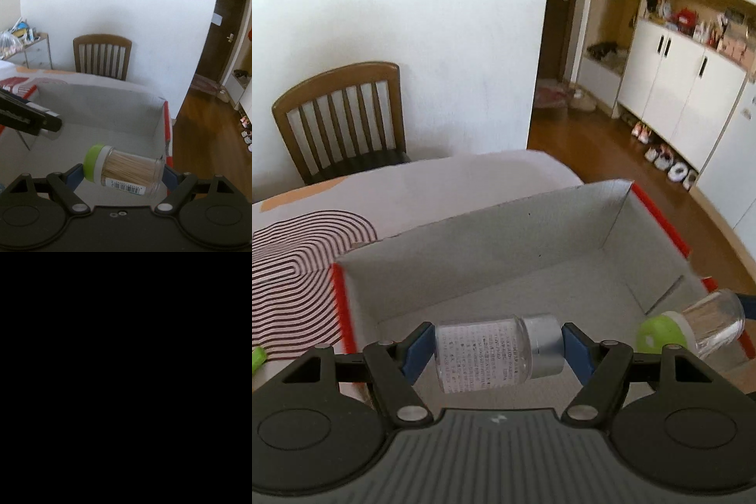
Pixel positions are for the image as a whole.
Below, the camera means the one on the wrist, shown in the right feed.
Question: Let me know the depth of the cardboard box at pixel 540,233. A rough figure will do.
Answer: around 0.27 m

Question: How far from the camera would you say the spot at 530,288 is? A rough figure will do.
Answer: around 0.31 m

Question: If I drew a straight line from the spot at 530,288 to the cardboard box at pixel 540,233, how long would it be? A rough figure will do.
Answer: around 0.07 m

